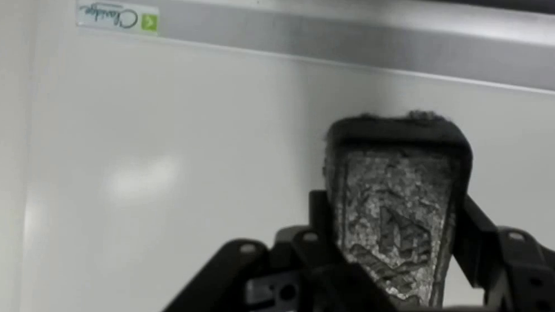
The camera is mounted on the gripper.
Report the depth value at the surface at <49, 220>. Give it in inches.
Approximately 10.6 in.
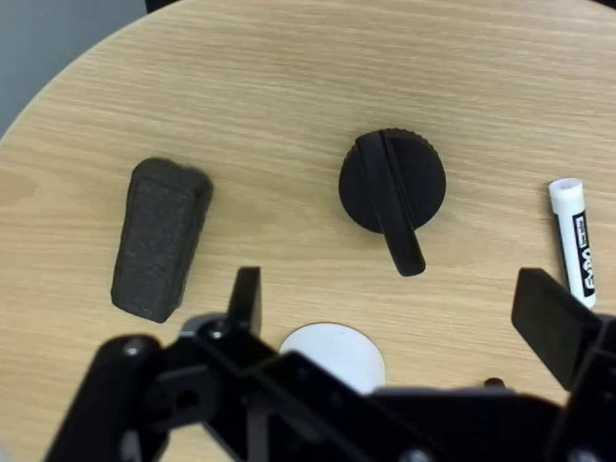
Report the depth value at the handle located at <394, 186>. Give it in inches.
Approximately 10.6 in.
